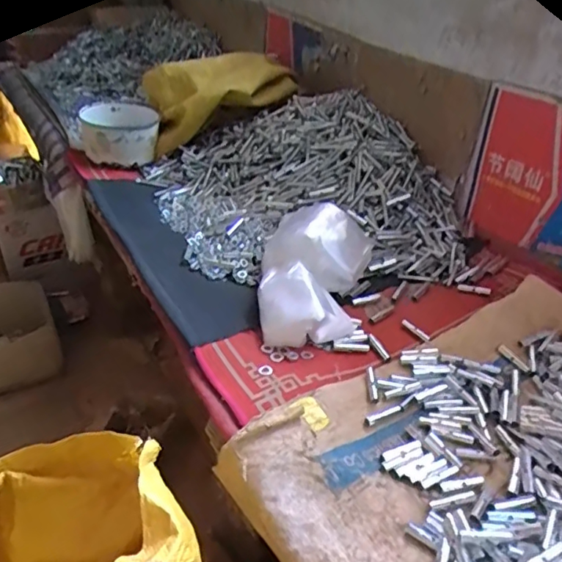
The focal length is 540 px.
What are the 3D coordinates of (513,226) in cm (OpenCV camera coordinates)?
(34.8, -8.2, 80.1)

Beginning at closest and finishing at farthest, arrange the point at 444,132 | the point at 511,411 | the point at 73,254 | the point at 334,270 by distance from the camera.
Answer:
the point at 511,411
the point at 334,270
the point at 444,132
the point at 73,254

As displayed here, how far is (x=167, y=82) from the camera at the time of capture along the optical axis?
965 millimetres

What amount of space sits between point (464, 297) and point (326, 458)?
1.081ft

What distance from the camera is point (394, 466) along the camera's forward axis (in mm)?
510

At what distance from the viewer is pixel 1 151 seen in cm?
174.5

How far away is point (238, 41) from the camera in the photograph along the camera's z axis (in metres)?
1.244

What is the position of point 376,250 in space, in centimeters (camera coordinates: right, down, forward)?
(13.7, -4.3, 76.6)

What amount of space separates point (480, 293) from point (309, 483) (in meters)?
0.371

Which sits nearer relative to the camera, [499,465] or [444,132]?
[499,465]

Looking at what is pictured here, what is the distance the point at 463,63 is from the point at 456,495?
608 millimetres

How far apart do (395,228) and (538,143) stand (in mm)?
222

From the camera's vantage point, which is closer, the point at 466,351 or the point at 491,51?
the point at 466,351

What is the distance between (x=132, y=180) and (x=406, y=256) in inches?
20.38

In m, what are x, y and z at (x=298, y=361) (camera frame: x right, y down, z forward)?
(0.020, 0.091, 0.609)

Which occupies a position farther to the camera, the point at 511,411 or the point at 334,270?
the point at 334,270

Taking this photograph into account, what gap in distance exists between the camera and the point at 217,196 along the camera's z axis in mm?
914

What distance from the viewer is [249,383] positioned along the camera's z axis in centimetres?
57.5

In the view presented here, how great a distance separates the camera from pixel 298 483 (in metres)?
0.486

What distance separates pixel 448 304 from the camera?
70.9 cm

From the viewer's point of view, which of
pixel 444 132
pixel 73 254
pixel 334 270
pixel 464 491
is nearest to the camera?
pixel 464 491

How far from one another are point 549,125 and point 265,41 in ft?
2.350

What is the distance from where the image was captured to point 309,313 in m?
0.617
